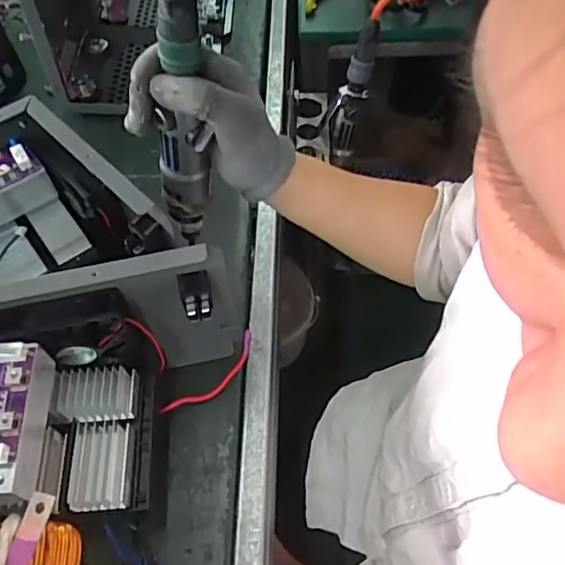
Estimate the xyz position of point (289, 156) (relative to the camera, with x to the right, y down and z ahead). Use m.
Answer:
(0.005, -0.096, 0.430)

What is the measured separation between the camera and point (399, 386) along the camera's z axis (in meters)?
0.642

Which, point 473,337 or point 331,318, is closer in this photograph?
point 473,337

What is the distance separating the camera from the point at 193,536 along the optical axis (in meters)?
0.429

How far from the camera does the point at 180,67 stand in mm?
355

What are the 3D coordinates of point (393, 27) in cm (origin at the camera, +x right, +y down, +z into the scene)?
(15.5, -35.6, 78.6)

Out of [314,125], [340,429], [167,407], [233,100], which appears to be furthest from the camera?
[314,125]

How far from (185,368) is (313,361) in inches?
38.74

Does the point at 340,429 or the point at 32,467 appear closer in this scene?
the point at 32,467

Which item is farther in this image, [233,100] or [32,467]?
[32,467]

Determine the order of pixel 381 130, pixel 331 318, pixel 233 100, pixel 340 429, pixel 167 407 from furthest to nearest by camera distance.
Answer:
pixel 331 318 → pixel 381 130 → pixel 340 429 → pixel 167 407 → pixel 233 100

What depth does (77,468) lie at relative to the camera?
409mm

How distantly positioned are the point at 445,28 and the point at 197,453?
2.310ft

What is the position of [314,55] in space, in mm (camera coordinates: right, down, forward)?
(47, -329, 815)

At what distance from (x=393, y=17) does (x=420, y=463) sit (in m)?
0.620

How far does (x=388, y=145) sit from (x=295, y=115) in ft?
2.096

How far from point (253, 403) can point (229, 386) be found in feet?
0.086

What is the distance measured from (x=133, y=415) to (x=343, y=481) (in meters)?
0.264

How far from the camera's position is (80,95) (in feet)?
2.169

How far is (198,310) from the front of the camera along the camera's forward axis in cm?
41.7

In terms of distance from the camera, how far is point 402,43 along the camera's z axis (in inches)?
31.69

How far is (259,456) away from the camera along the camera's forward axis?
46.5 centimetres

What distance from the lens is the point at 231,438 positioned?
471 millimetres
